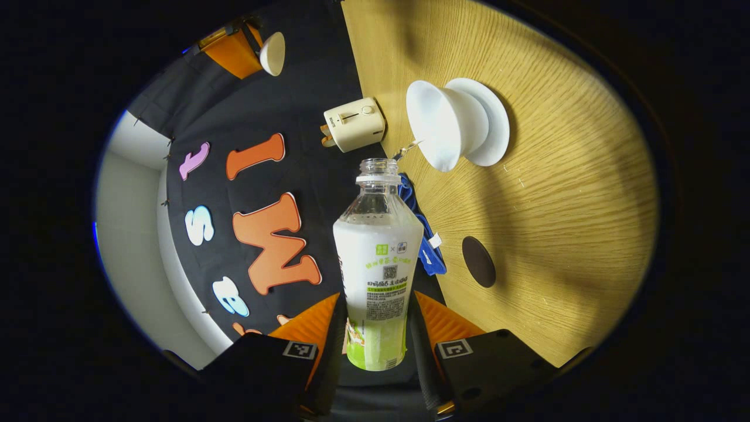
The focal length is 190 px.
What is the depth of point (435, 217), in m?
0.409
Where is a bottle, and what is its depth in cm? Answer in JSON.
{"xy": [378, 229], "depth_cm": 9.5}
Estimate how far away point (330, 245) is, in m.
0.593
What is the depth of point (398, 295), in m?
0.106
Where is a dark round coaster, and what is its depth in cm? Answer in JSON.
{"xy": [477, 258], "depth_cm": 26.1}
